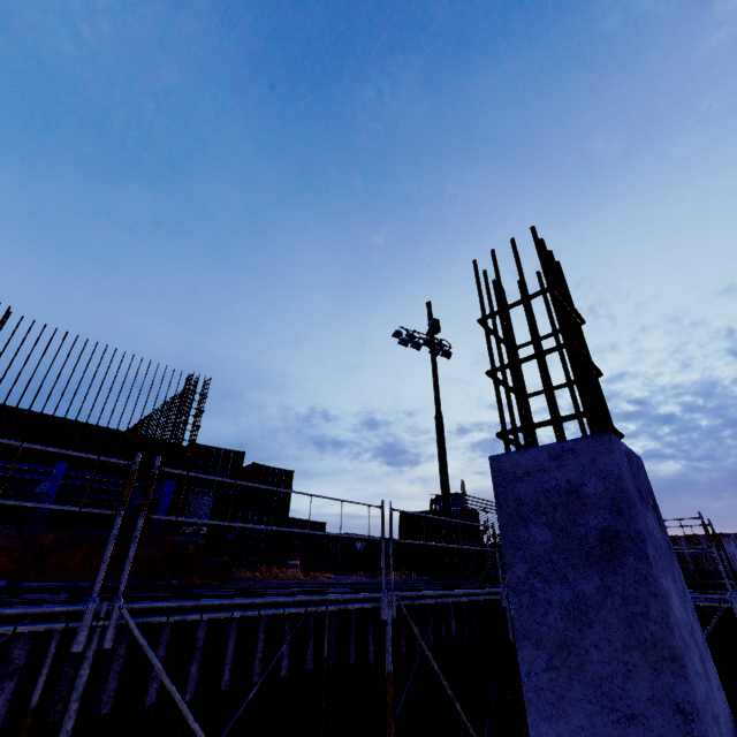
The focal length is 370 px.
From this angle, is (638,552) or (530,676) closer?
(638,552)

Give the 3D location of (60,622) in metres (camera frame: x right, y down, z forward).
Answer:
(-2.68, 2.21, 3.20)

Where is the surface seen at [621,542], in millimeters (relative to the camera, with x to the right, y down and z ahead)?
(1032, 712, 1505)

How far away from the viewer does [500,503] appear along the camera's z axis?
1904 millimetres

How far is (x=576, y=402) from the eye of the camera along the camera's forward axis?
90.7 inches

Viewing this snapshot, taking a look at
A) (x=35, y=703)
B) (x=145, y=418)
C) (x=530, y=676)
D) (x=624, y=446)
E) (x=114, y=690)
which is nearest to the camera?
(x=530, y=676)

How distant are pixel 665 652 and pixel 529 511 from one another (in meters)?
0.64

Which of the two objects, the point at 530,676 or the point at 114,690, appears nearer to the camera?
the point at 530,676

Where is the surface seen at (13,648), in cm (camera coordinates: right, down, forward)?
(-387, 306, 402)

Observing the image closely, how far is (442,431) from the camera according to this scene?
14.2 m

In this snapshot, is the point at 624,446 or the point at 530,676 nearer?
the point at 530,676

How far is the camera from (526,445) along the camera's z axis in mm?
2279

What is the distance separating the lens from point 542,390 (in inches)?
98.7

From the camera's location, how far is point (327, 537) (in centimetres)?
2539

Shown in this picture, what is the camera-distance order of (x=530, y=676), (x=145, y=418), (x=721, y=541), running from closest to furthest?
(x=530, y=676) < (x=145, y=418) < (x=721, y=541)

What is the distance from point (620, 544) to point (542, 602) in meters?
0.42

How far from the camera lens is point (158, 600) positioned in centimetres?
400

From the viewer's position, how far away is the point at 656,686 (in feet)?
4.25

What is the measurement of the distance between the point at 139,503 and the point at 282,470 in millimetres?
10691

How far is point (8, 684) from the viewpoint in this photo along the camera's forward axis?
3895 mm

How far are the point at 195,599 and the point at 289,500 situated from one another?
1617 cm

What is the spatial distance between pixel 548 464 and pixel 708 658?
0.98 metres

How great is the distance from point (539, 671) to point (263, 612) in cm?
388
